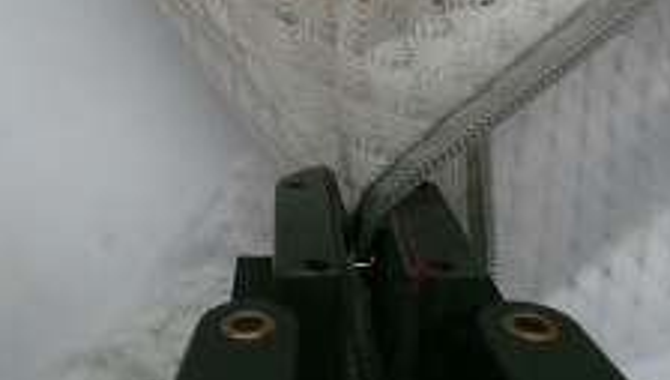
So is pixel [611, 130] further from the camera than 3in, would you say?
yes

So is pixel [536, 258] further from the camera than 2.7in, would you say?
yes

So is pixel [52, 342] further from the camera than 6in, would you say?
no

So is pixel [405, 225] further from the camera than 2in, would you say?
yes

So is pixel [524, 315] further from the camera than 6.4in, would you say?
no

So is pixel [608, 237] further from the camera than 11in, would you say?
no

